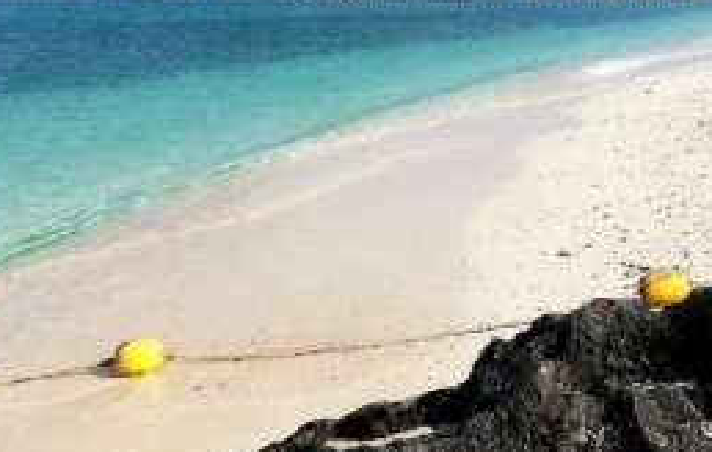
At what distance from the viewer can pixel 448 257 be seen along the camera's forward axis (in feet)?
37.9

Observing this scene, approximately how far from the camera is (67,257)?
1312 cm

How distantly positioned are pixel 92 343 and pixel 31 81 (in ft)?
85.5

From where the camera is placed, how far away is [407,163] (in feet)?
55.6

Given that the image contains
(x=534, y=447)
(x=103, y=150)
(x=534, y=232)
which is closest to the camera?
(x=534, y=447)

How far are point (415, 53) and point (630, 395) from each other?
35108 mm

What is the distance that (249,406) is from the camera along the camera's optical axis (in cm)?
830

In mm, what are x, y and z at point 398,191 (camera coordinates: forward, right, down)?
(14932, 501, -404)

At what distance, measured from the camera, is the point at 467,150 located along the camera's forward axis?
58.5ft

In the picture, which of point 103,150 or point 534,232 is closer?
point 534,232

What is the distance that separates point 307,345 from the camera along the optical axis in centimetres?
943

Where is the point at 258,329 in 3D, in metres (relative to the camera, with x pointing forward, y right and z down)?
(10.00, -0.77, 0.81)

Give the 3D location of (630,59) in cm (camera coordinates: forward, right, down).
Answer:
(3300, 710, -432)

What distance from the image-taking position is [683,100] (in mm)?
20805

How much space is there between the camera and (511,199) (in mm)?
13843

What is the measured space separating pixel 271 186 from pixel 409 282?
5.71 metres

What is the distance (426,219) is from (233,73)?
75.9 feet

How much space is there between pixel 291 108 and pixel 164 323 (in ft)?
52.9

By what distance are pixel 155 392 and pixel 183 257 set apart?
156 inches

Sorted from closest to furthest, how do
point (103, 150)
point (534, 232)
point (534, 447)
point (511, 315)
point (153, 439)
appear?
point (534, 447)
point (153, 439)
point (511, 315)
point (534, 232)
point (103, 150)

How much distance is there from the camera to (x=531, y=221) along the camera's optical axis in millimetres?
12625

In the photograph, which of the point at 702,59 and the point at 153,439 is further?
the point at 702,59

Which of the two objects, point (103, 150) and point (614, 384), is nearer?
point (614, 384)
